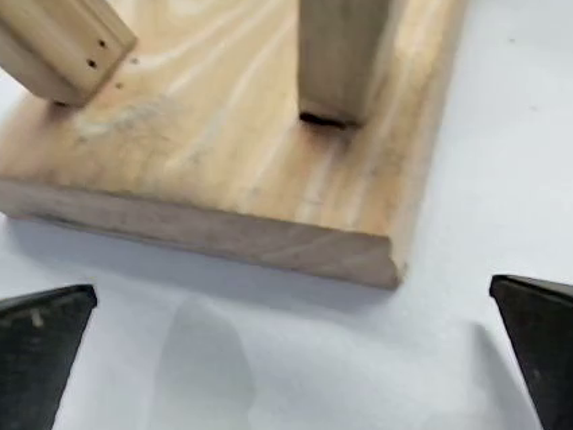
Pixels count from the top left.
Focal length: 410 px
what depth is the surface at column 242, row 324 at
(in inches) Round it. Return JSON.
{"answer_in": 5}
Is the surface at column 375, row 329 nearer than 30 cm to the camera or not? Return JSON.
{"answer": true}
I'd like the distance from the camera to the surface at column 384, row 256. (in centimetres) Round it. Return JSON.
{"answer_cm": 11}
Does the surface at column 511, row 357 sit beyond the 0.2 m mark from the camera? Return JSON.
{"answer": false}
